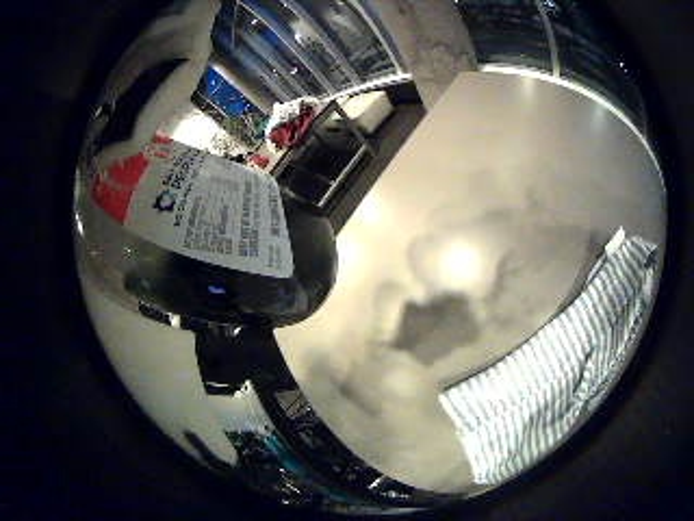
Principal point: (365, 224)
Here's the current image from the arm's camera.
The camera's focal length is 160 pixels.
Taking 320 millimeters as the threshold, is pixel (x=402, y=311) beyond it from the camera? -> No
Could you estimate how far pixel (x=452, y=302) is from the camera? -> 18.0 centimeters, roughly.
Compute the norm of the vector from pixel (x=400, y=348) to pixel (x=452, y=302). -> 9.4 centimeters or so.
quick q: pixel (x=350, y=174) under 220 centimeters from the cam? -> Yes
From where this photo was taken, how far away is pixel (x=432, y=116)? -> That's 36.1 centimeters.
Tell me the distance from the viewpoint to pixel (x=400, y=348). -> The depth is 18.2 centimeters.
